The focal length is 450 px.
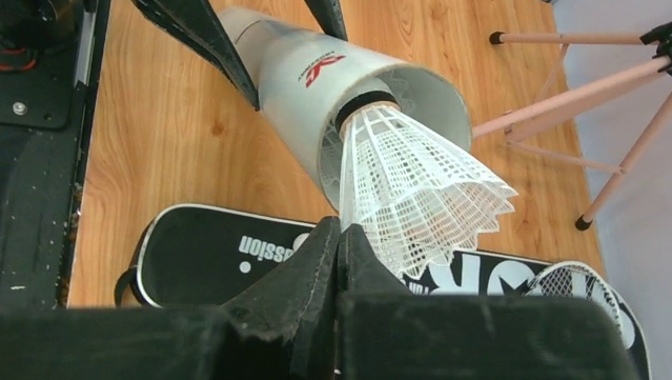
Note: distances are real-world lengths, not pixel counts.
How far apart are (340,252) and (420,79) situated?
8.2 centimetres

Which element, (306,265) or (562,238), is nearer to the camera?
(306,265)

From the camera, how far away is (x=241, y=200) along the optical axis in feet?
1.554

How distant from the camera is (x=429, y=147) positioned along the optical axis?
145mm

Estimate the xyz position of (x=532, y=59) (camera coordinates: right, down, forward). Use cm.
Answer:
(33.4, -22.1, 74.2)

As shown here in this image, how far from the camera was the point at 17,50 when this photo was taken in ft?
1.346

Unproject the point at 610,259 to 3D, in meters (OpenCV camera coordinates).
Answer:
(0.434, 0.110, 0.692)

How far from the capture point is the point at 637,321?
64.6 centimetres

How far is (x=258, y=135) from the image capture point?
1.640 feet

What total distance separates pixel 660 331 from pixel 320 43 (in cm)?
67.8

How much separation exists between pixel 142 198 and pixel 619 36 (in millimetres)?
533

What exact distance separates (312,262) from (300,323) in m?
0.025

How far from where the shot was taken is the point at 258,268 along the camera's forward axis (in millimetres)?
447

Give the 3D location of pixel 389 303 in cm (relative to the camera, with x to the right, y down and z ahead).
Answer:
(0.4, 0.9, 3.5)

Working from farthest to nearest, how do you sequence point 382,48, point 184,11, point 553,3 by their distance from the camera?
point 553,3 > point 382,48 > point 184,11

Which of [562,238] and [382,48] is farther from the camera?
[562,238]

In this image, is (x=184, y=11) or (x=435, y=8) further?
(x=435, y=8)

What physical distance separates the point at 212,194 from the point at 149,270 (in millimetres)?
98

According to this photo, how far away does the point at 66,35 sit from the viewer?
41.8cm

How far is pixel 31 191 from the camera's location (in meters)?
0.397

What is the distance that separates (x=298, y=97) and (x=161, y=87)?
13.08 inches

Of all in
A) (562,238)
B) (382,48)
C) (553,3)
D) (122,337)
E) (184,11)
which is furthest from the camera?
(553,3)

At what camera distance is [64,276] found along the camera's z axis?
39.3cm
